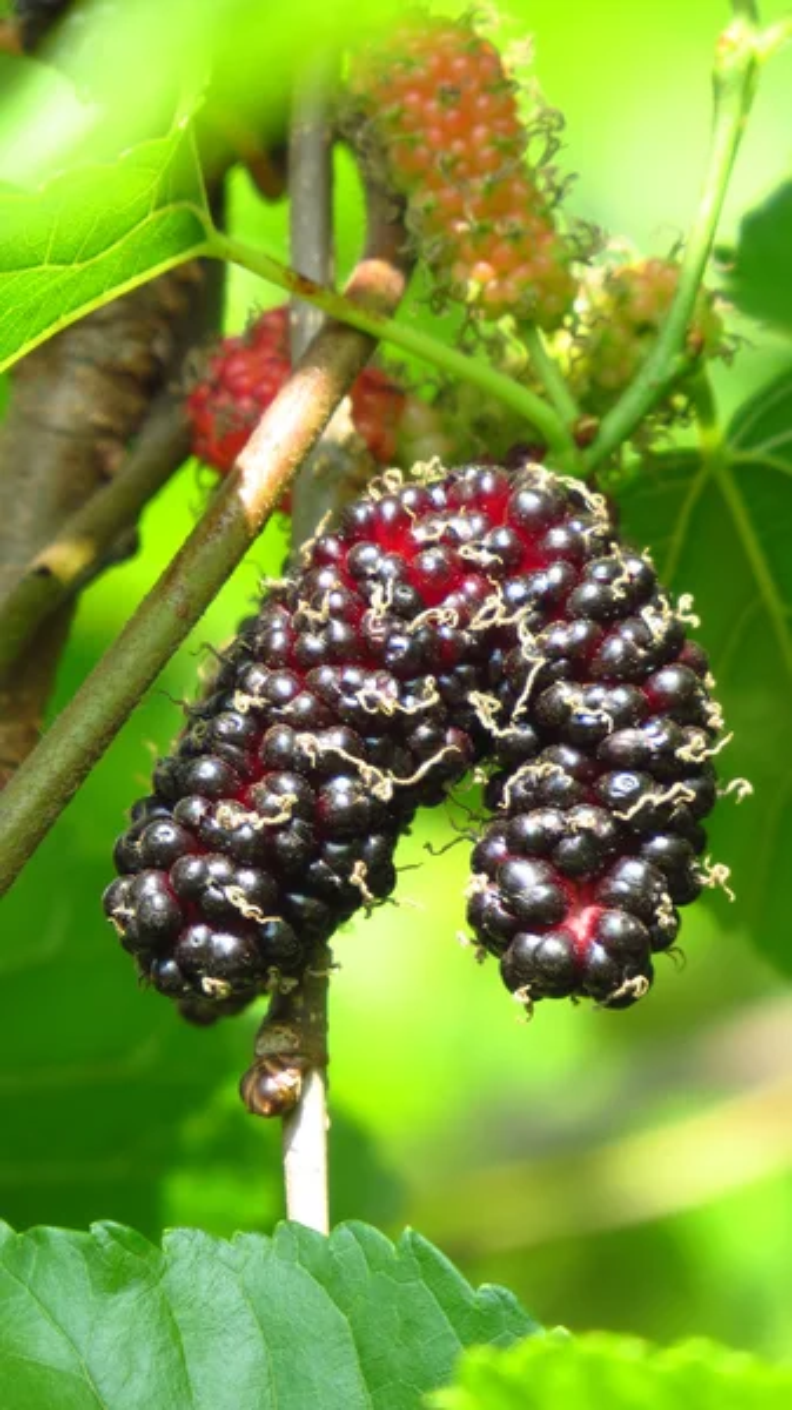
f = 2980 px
The breadth of the mulberry at 407,724 is about 3 cm.
In this image, the depth of the thin twig at 301,525 is roughly 15 cm.
The actual distance between the red berry at 466,168 and the mulberry at 407,724 is close to 3 cm.
